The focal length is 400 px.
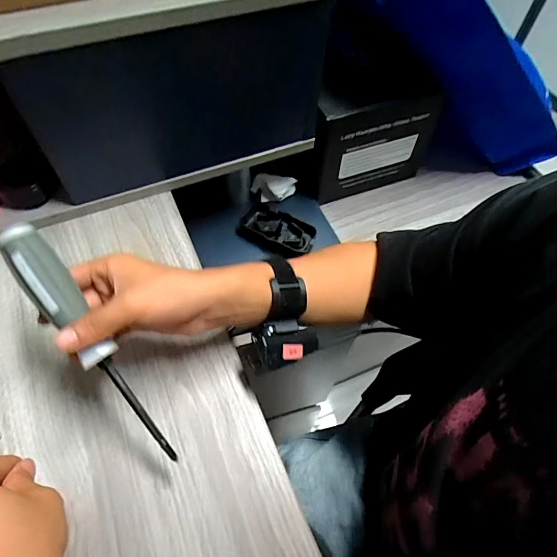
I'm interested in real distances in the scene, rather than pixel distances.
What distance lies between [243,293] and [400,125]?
0.383 meters

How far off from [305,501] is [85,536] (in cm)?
24.3

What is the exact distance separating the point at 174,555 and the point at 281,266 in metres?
0.244

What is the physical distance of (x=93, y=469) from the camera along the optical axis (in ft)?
1.079

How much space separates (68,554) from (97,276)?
0.701 ft

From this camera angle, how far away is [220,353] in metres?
0.388

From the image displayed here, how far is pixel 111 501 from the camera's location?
0.320 m

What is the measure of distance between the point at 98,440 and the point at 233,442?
116 mm

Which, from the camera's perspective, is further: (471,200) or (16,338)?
(471,200)

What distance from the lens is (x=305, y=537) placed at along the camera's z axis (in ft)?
1.016

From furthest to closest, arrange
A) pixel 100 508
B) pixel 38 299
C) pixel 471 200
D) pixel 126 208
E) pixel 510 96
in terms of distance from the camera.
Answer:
pixel 471 200, pixel 510 96, pixel 126 208, pixel 100 508, pixel 38 299

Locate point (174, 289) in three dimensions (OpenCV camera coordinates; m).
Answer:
(-0.078, 0.008, 0.297)

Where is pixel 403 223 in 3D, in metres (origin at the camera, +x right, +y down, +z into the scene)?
(0.200, -0.087, 0.632)

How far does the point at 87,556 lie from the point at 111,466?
2.47 inches

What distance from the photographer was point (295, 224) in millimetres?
573

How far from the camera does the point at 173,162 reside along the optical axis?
1.802ft

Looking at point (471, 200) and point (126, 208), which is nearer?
point (126, 208)

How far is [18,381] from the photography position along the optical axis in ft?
1.198

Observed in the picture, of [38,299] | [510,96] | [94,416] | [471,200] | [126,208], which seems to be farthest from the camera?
[471,200]

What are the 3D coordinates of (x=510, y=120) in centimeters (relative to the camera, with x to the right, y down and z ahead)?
(34.7, -23.5, 59.0)

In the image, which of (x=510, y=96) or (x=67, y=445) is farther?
(x=510, y=96)

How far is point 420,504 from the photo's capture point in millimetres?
285

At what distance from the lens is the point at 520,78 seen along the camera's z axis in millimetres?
529
